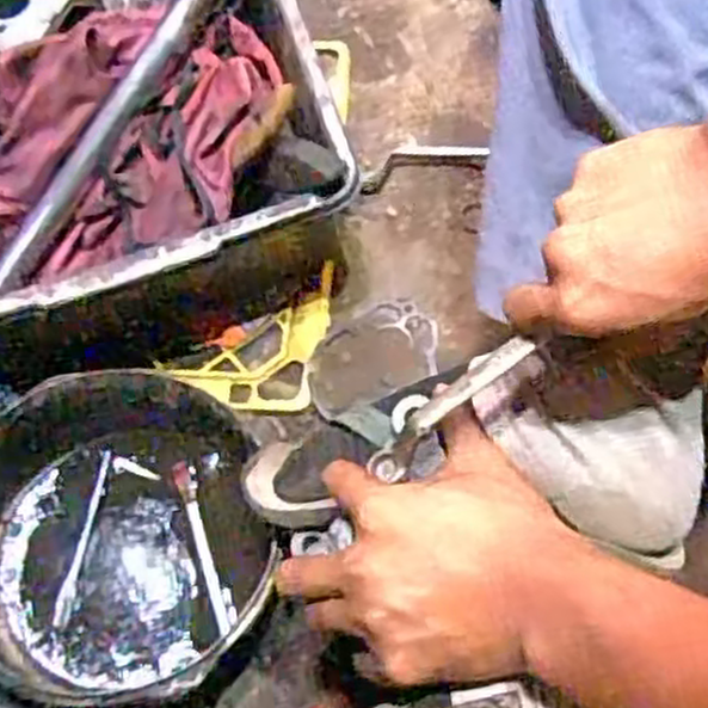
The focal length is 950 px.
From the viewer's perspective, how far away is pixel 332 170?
0.58 m

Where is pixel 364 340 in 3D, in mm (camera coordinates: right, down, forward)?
(9, -10, 686)

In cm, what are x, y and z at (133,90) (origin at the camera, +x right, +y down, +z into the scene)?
(-15.1, -18.3, 66.0)

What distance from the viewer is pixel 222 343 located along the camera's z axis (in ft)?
2.26

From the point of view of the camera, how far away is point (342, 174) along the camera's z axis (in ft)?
1.90

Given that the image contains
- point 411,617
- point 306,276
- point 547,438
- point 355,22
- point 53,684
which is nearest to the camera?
point 411,617

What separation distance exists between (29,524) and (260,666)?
17.4 centimetres

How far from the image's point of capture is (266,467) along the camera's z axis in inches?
21.51

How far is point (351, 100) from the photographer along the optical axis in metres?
0.77

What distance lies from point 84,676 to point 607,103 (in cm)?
44.9

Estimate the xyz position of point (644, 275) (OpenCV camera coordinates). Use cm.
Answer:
(11.9, -3.2, 37.9)

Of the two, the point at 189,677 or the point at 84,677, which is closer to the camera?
the point at 189,677

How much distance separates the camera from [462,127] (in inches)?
29.83

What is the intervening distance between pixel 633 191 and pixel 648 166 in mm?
13

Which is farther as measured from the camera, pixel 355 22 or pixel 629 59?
pixel 355 22

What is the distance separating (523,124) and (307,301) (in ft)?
0.79

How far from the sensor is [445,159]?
2.391 feet

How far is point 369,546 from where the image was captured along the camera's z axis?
1.376 feet

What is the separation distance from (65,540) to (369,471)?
25.6cm

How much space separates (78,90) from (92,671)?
375 millimetres

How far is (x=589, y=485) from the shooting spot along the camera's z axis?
1.585 feet

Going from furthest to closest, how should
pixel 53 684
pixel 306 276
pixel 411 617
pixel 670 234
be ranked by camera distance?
1. pixel 306 276
2. pixel 53 684
3. pixel 411 617
4. pixel 670 234

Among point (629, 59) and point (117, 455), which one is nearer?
point (629, 59)
